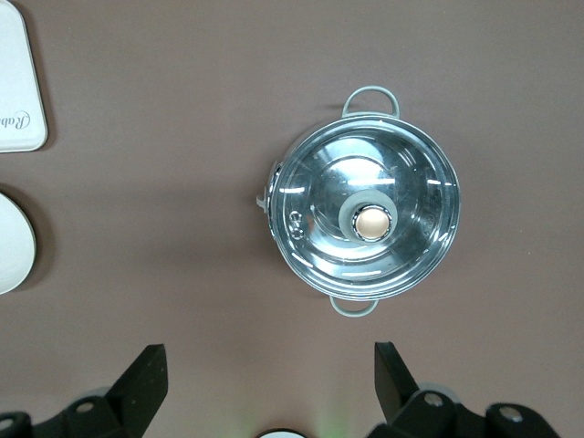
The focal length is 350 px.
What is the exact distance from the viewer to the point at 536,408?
0.656 m

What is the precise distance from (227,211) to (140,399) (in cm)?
47.3

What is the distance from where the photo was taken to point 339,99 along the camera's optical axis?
0.543 metres

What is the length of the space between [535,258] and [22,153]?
2.855 feet

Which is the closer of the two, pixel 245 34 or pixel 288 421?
pixel 245 34

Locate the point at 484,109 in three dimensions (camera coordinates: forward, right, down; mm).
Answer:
(541, 293, -171)

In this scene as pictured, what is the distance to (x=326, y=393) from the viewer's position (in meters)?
0.660

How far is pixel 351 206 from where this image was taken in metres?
0.412

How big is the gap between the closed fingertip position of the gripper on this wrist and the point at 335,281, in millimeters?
327

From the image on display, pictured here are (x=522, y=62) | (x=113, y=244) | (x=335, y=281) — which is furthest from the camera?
(x=113, y=244)

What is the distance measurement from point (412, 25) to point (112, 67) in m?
0.458

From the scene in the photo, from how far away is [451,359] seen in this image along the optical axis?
638mm

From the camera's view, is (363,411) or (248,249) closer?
(248,249)

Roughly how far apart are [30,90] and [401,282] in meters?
0.628

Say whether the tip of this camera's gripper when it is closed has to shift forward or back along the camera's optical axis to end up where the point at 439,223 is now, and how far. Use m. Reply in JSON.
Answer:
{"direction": "forward", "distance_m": 0.295}

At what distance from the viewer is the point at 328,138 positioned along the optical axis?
0.442 meters

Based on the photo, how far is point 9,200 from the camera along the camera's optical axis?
571mm

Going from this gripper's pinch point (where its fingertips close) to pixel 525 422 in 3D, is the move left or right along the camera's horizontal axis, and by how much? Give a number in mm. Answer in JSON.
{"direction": "right", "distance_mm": 71}

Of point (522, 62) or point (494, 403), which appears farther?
point (494, 403)

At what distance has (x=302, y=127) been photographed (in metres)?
0.554

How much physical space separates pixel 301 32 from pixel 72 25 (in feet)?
1.130

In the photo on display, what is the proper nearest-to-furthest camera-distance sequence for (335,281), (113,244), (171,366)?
(335,281) < (113,244) < (171,366)

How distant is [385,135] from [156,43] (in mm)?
371

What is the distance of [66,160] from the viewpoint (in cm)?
57.3

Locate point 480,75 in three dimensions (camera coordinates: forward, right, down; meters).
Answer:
(0.530, 0.282, -0.220)

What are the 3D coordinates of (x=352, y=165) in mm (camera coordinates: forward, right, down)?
(530, 88, -82)

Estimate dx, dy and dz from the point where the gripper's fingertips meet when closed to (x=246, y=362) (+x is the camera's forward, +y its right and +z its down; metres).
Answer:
(0.485, -0.077, 0.203)
